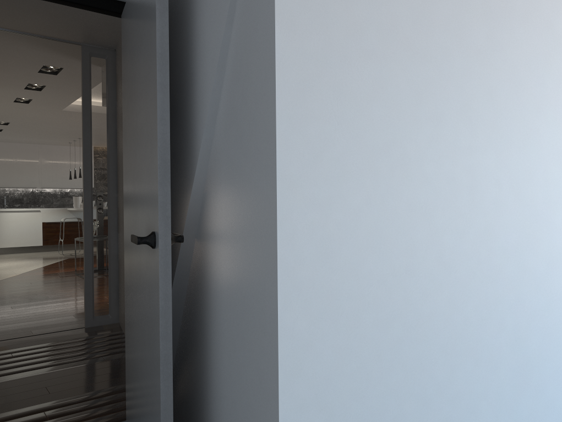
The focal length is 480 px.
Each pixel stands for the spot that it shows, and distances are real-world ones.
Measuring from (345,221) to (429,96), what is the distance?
0.47 meters

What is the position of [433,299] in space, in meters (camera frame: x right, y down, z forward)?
(0.45, 0.26, 1.41)

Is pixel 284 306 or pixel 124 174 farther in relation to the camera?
pixel 124 174

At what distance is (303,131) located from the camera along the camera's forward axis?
1222 millimetres

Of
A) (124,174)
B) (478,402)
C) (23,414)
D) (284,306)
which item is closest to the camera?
(284,306)

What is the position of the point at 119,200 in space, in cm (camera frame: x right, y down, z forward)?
(-143, -10, 449)

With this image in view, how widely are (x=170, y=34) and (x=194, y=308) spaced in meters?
1.11

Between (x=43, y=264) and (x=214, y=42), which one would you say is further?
(x=43, y=264)

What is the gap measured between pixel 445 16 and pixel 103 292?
4.02 meters

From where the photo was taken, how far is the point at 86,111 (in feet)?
14.7

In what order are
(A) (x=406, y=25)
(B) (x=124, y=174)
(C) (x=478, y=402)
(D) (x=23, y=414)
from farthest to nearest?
(D) (x=23, y=414) > (B) (x=124, y=174) > (C) (x=478, y=402) > (A) (x=406, y=25)

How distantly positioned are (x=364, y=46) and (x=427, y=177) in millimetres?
418

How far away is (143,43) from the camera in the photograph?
1.90 m

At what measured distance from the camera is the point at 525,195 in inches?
62.3

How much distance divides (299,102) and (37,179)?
12.2 meters

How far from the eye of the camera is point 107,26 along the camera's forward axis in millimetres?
3999

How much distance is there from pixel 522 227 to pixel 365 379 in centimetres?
77

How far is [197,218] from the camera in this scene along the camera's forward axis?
1.89 m

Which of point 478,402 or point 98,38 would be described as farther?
point 98,38

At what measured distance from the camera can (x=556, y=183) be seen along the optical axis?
5.43ft

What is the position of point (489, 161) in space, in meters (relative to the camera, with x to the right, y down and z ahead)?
(0.67, -0.16, 1.51)

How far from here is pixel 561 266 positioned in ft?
5.48

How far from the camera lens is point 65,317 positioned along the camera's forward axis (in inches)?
194
